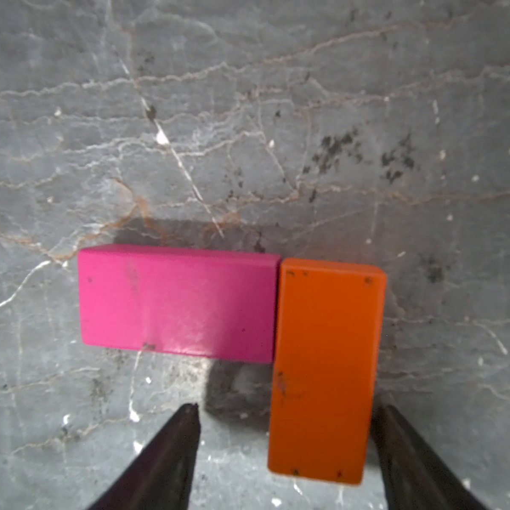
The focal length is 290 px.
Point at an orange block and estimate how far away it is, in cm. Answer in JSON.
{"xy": [330, 294], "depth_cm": 7.8}
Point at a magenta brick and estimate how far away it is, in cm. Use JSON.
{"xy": [163, 300], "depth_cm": 8.4}
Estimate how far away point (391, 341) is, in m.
0.093
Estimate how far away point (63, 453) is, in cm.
11.2
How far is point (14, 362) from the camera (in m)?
0.109
